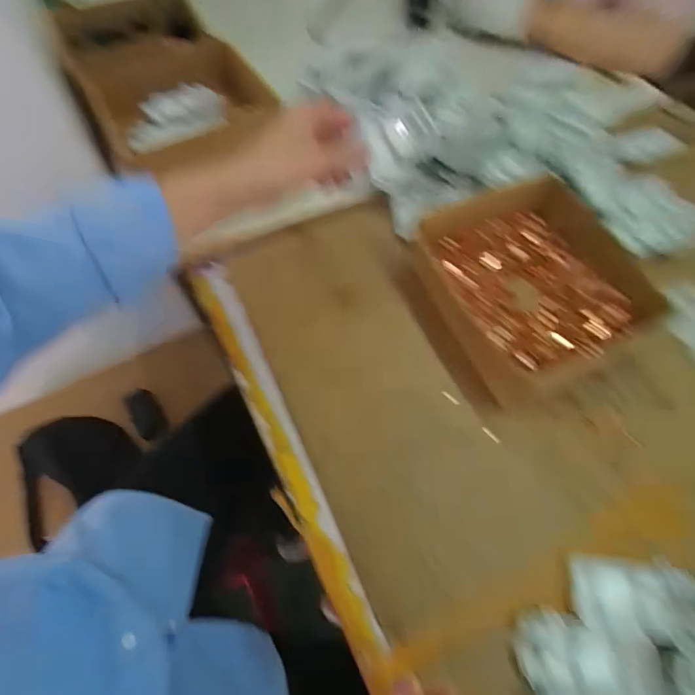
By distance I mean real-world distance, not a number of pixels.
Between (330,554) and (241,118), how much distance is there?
0.493 meters

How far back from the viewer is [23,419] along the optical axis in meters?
0.777

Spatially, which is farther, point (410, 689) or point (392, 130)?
point (392, 130)

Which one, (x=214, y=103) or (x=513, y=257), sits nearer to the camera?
(x=513, y=257)

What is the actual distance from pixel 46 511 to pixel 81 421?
0.164 meters

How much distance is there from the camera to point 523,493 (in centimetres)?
39.8

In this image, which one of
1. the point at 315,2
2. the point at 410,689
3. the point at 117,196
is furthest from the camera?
the point at 315,2

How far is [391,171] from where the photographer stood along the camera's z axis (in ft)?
1.663

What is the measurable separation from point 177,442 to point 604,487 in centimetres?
57.0

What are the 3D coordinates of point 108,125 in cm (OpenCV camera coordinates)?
(-31.8, -29.4, 54.5)

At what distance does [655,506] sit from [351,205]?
44.5 centimetres

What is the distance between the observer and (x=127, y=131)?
54.5cm

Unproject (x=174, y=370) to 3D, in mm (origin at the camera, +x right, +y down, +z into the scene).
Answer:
(-364, 47, 861)

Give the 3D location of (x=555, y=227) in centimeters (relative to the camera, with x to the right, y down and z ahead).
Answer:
(23.4, -13.5, 45.9)

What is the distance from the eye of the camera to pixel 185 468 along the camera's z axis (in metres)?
0.633

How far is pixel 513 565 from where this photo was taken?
1.230 feet

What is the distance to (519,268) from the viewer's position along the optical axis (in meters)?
0.478

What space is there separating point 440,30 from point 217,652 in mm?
935

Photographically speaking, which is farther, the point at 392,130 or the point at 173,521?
the point at 173,521

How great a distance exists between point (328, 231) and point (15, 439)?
0.716 metres

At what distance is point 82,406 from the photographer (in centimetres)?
80.8

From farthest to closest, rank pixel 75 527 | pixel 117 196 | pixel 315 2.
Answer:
pixel 315 2 → pixel 75 527 → pixel 117 196

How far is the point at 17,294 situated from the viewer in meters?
0.310
